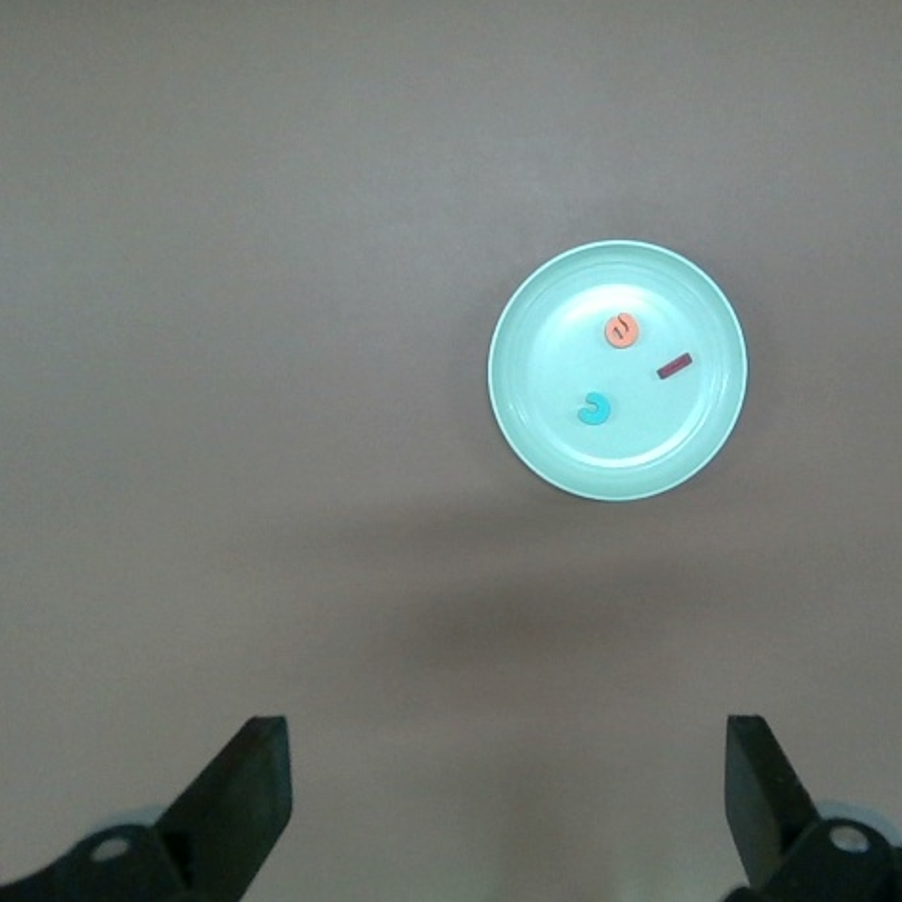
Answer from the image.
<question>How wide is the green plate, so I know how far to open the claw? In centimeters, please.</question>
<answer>19.7</answer>
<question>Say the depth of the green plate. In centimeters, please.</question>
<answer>58.8</answer>
